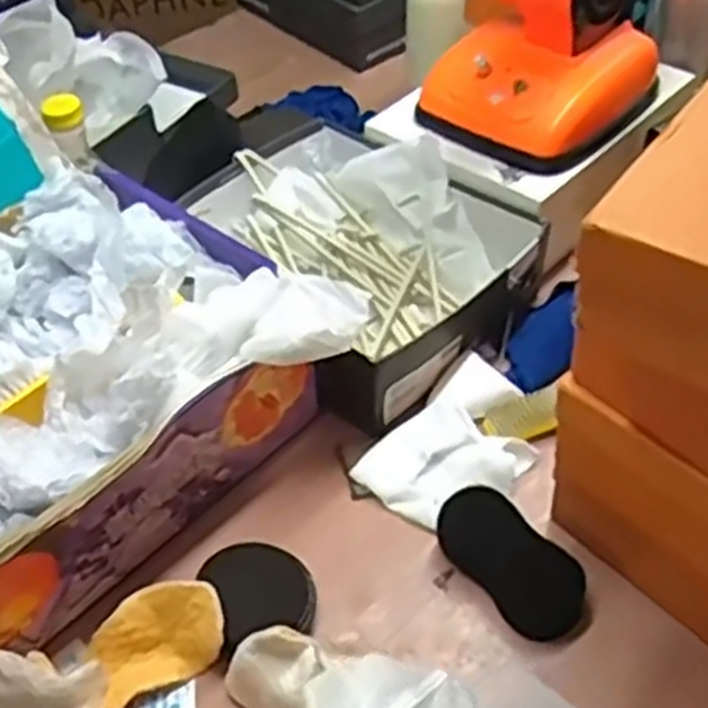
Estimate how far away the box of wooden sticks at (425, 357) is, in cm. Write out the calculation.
Endpoints: (223, 168), (400, 422)
Physical span ≈ 31.2 cm
Span in the image = √((400 − 223)² + (422 − 168)²) = 310 px
Focal length ≈ 960 px
Depth = focal length × physical span / span in the image = 960 × 31.2 / 310 = 96.6 cm
